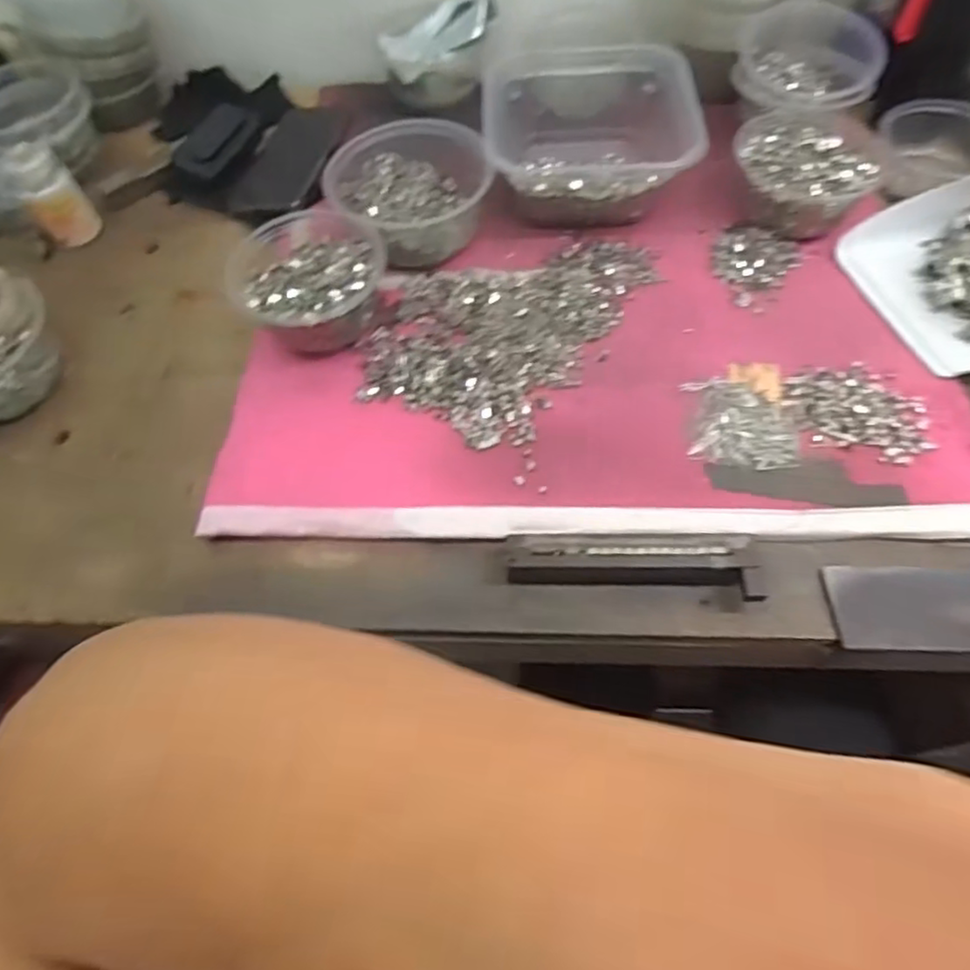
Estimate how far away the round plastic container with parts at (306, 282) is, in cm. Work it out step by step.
Edges: (226, 278), (384, 278)
True size: about 12.2 cm
Size in pixels = 384 - 226 = 158 px
Focal length: about 660 px
Depth = focal length * true size / size in pixels = 660 * 12.2 / 158 = 51.0 cm
